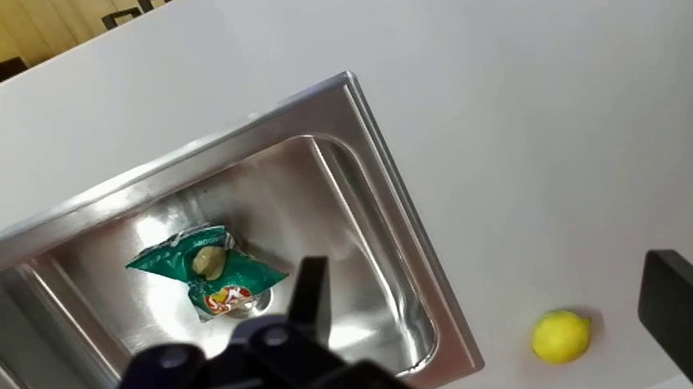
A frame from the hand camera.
<question>Give me the width of the yellow lemon-like ball, please.</question>
<answer>That'd be about 2.3 inches.</answer>
